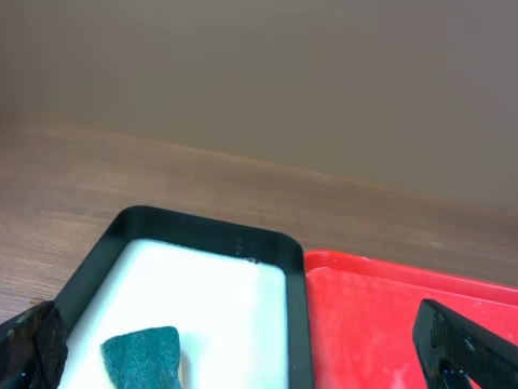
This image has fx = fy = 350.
**Determine whether the small black-rimmed tray at [200, 275] is within 600 mm of the end-effector fingertips.
A: No
B: Yes**
B: Yes

**Q: how far are the fingertips from the green sponge at [142, 351]?
A: 275 mm
B: 105 mm
C: 170 mm**
C: 170 mm

